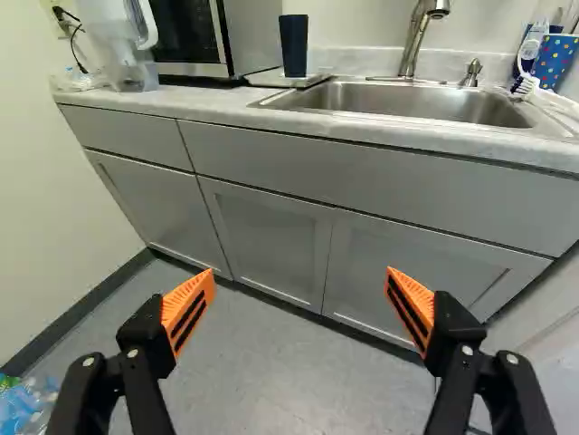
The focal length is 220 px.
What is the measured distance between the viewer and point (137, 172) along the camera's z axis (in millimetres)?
798

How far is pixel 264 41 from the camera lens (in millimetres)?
744

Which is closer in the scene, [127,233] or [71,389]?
[71,389]

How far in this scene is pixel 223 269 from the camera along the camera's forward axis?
102.6 centimetres

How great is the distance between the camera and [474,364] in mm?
98

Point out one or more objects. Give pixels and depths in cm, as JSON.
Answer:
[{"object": "thin light tray", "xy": [273, 79], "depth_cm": 66.8}, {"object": "dark cup", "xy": [294, 45], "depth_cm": 63.8}, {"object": "steel sink", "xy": [425, 104], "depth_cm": 71.1}]

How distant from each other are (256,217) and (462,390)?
0.639m

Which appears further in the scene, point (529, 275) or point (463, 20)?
point (463, 20)

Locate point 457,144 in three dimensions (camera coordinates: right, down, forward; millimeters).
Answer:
(269, -138, 361)

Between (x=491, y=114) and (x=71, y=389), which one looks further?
(x=491, y=114)

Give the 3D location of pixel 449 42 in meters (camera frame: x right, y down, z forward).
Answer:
(0.511, -0.622, 0.709)

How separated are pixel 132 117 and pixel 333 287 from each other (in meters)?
0.834

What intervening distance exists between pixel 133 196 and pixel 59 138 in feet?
1.051

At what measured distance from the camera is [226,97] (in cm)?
58.0

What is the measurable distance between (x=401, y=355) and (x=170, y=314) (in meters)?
1.030

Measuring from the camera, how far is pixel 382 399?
783mm

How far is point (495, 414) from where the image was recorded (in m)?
0.095

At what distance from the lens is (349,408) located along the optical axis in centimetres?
76.3
